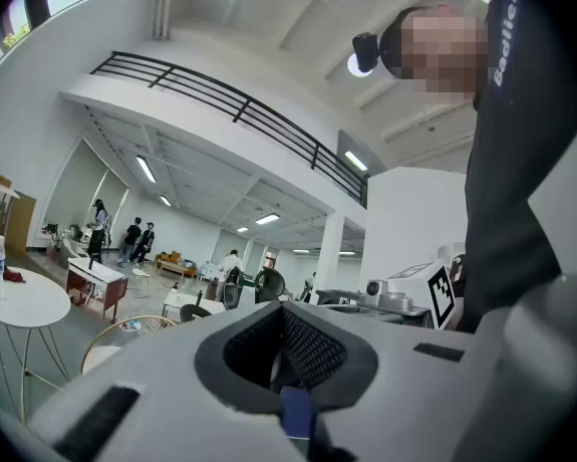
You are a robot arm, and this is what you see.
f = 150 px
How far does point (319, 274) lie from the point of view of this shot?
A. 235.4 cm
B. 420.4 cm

A.

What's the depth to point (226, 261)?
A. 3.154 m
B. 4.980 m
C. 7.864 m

A.

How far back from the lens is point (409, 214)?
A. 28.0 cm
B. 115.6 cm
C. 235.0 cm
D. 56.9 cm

C.

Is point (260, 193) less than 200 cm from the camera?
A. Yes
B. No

B.

